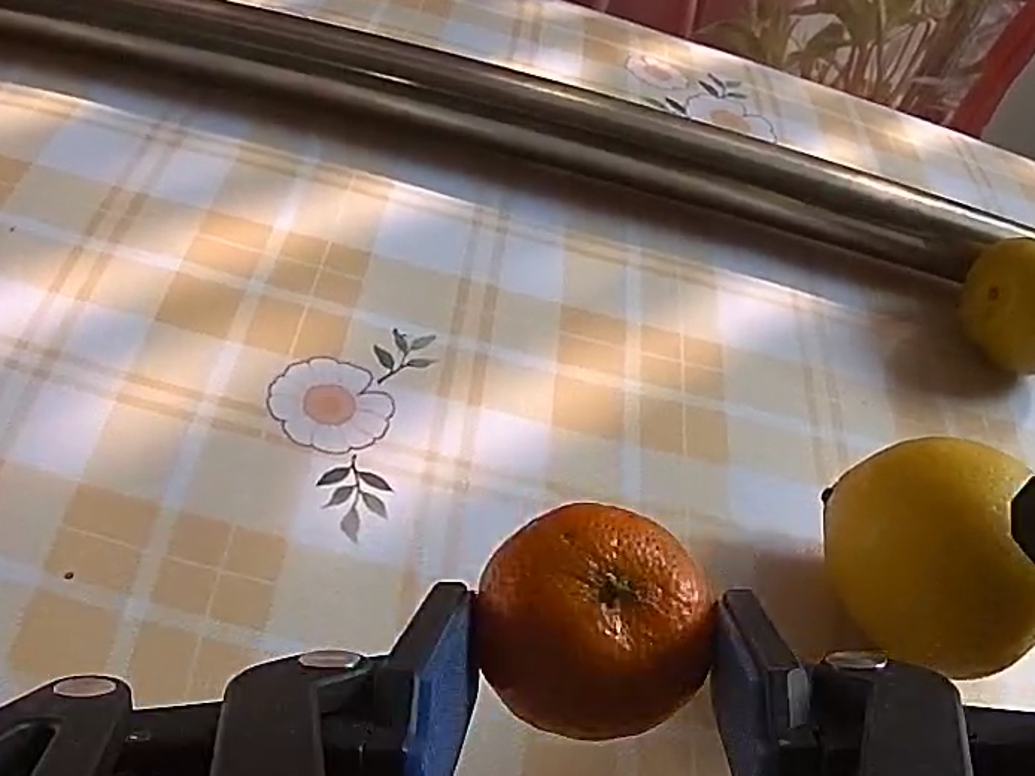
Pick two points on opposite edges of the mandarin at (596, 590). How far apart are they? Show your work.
Real span ≈ 3.2 cm
Edge pixels: (596, 503), (596, 740)
Span in the image = 740 − 503 = 237 px
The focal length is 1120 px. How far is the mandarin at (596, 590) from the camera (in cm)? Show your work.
Distance = focal length × real span ÷ span in the image = 1120 × 3.2 ÷ 237 = 15.1 cm
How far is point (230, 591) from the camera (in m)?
0.224
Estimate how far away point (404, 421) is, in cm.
27.4
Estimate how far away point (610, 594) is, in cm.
14.2
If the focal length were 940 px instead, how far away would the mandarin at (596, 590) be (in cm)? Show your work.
Distance = focal length × real span ÷ span in the image = 940 × 3.2 ÷ 237 = 12.7 cm
